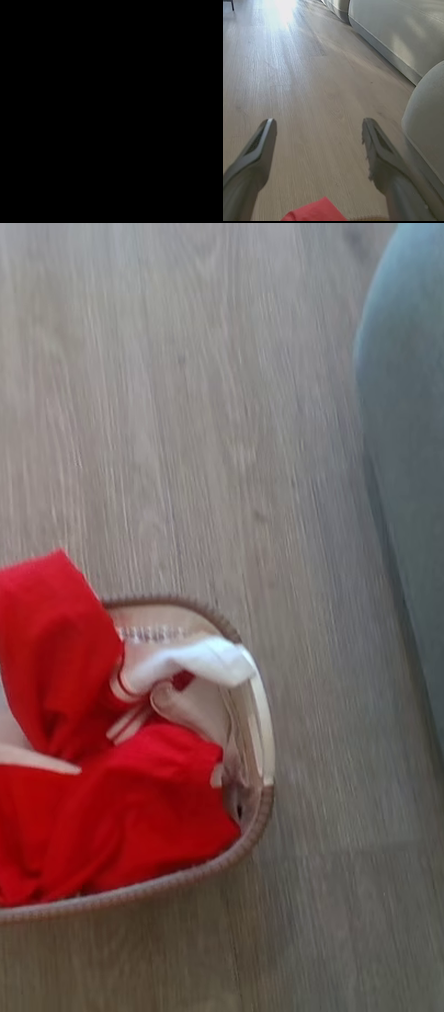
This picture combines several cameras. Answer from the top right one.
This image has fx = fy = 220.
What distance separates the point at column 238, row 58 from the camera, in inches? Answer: 46.5
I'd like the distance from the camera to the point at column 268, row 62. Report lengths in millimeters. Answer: 1149
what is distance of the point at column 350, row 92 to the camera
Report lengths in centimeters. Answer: 97.2
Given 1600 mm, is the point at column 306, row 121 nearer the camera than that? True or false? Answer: True
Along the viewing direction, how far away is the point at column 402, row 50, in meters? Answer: 0.996
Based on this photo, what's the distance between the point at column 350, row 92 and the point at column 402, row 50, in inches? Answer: 12.2
